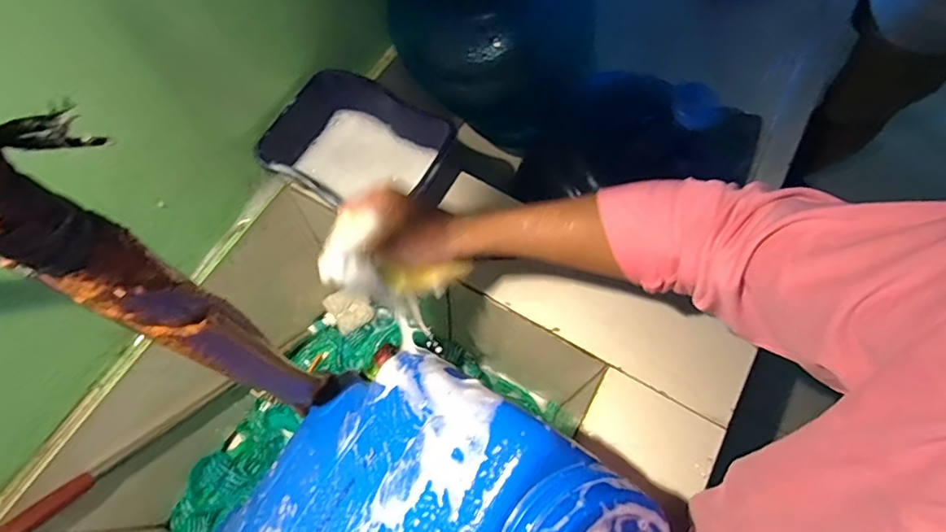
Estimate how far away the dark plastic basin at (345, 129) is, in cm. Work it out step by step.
Edges: (261, 137), (455, 137)
Physical span ≈ 23.8 cm
Apparent span = 455 − 261 = 194 px
Focal length ≈ 530 px
Depth = focal length × physical span ÷ apparent span = 530 × 23.8 ÷ 194 = 65.0 cm
